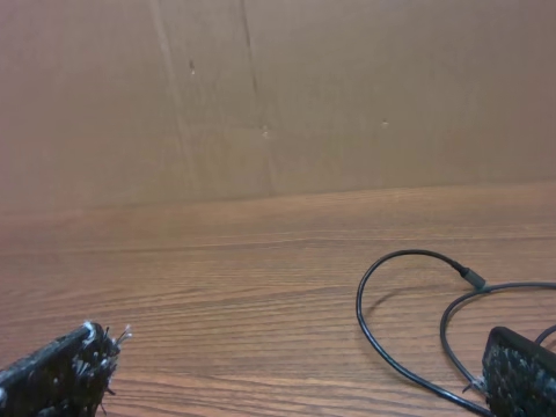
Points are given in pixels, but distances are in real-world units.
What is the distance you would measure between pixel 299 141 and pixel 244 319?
0.33 m

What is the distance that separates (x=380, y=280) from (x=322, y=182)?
0.27m

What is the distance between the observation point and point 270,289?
1.396 feet

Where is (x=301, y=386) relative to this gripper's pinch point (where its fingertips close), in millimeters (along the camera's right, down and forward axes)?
(13, 109, 207)

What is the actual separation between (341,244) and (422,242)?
0.330 feet

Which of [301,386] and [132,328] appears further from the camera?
[132,328]

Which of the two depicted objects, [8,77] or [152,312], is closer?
[152,312]

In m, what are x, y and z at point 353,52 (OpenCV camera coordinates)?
(0.111, -0.227, 0.539)

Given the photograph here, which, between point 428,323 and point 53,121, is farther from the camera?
point 53,121

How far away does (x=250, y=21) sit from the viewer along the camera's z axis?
0.55m

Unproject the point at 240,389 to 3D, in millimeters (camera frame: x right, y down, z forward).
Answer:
(-30, 149, 310)

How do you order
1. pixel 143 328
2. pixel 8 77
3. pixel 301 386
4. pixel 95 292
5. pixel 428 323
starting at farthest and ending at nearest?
pixel 8 77, pixel 95 292, pixel 143 328, pixel 428 323, pixel 301 386

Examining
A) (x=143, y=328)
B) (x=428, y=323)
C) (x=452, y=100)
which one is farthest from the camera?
(x=452, y=100)

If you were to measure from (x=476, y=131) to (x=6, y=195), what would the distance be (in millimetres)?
891

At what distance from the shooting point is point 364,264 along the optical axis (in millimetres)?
436

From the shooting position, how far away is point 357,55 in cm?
54.0

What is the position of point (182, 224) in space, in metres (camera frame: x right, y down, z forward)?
(-0.154, 0.025, 0.622)

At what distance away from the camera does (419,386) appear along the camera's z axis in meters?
0.28

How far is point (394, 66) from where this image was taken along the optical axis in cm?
53.6

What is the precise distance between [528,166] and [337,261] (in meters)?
0.36

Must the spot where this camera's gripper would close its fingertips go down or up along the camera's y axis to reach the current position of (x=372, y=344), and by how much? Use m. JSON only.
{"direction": "down", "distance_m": 0.083}

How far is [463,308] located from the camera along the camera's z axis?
1.125ft

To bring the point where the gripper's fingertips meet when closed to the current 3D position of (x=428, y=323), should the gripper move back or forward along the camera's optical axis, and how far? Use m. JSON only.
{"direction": "forward", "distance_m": 0.240}

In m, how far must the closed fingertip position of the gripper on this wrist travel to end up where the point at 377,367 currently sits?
0.24

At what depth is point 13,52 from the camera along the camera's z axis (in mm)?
654

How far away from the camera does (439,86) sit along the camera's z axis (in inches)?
20.97

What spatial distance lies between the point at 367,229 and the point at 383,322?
0.18m
